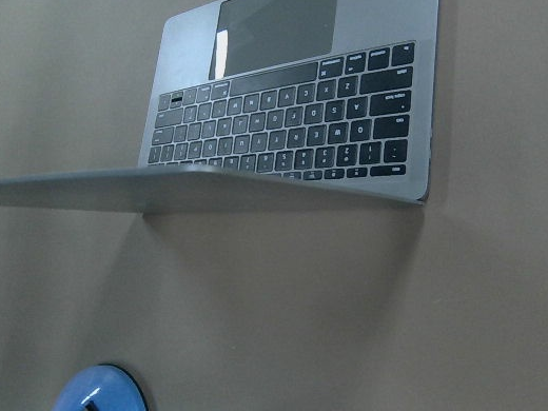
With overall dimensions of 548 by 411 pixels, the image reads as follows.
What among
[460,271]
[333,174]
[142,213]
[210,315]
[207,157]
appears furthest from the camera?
[142,213]

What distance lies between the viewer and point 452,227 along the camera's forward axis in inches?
12.10

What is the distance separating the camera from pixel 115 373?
0.45 m

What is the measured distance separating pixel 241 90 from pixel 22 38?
0.51 metres

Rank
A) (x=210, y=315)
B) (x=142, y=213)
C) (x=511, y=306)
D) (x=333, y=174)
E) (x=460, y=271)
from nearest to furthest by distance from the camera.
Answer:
(x=511, y=306), (x=460, y=271), (x=333, y=174), (x=210, y=315), (x=142, y=213)

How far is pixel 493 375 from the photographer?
0.899 ft

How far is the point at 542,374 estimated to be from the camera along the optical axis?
0.853ft

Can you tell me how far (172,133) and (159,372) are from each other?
223mm

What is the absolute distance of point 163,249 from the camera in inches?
18.33

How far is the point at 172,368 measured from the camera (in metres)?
0.42

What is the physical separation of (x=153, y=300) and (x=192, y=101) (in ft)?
0.63

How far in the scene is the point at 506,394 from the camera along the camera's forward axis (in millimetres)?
268

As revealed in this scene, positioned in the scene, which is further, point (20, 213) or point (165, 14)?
point (20, 213)

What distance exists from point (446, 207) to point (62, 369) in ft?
1.39

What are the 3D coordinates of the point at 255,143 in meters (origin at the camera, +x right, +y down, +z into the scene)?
(-0.015, -0.052, 0.413)

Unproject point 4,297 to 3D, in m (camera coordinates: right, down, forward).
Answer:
(-0.331, 0.114, 0.616)

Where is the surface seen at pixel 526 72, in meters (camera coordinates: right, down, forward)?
(0.160, -0.085, 0.302)

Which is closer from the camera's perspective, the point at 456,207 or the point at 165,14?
the point at 456,207

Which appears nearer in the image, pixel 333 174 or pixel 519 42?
pixel 519 42

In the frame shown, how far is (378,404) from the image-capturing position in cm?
31.0

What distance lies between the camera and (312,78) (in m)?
0.39

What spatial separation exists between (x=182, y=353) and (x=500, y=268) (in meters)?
0.27

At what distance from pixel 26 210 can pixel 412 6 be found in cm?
52.3
